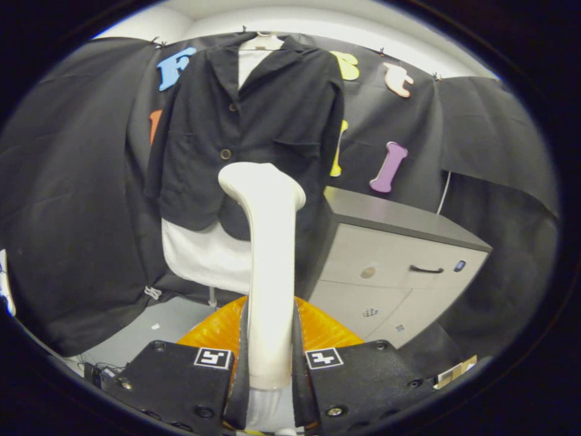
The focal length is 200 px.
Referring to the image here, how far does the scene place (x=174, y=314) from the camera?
105.5cm

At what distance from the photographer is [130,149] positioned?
2.400ft

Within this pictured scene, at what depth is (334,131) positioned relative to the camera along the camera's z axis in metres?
0.402

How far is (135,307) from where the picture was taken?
0.957 meters

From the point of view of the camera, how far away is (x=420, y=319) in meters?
0.473

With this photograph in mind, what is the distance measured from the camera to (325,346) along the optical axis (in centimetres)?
7.7

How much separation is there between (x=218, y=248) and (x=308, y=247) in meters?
0.210

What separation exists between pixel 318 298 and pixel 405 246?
23.5cm

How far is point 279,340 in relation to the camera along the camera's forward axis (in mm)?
93

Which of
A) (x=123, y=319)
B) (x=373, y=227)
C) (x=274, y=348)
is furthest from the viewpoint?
(x=123, y=319)

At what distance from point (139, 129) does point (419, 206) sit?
1568 mm

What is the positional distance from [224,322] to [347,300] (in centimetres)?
39.8

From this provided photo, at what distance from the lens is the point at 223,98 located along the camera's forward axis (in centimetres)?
34.0

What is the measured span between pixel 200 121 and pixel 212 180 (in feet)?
0.528

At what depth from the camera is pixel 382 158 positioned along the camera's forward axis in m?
0.857

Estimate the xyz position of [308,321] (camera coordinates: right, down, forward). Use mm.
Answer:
(13, 71, 104)

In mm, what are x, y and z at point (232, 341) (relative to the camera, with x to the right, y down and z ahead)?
(-28, 72, 79)

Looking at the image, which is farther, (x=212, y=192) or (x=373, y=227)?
(x=212, y=192)

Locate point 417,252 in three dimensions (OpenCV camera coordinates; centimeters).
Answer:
(28.2, 8.3, 36.7)

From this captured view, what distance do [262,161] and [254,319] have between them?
13.73 inches

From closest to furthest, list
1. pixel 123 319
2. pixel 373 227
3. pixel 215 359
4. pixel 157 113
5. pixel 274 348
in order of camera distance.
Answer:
pixel 215 359 → pixel 274 348 → pixel 373 227 → pixel 157 113 → pixel 123 319

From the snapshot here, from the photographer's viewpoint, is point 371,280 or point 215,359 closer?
point 215,359

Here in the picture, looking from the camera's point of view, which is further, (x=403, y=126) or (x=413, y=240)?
(x=403, y=126)
